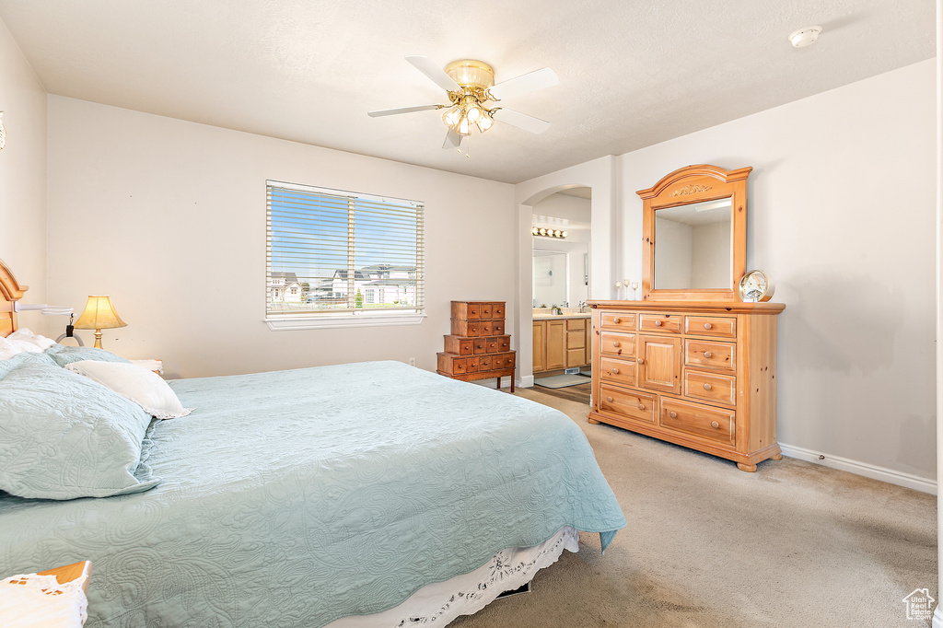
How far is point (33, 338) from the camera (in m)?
2.012
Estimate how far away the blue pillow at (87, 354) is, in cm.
196.3
